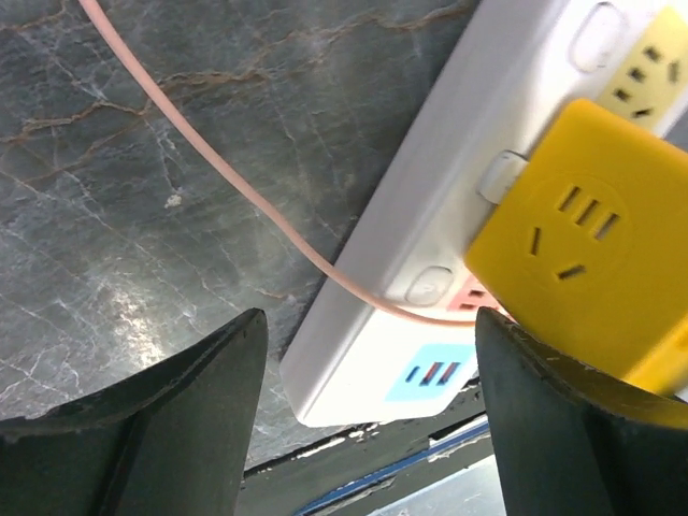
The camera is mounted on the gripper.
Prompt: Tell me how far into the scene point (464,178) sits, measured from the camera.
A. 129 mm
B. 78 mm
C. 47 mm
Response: A

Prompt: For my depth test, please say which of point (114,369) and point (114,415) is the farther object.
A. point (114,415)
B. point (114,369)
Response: B

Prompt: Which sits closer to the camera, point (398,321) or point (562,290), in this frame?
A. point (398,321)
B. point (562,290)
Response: B

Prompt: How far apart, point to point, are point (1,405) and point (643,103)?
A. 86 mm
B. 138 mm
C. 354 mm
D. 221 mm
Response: D

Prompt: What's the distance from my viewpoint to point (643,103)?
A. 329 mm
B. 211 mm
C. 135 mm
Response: C

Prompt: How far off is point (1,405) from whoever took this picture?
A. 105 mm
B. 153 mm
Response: B

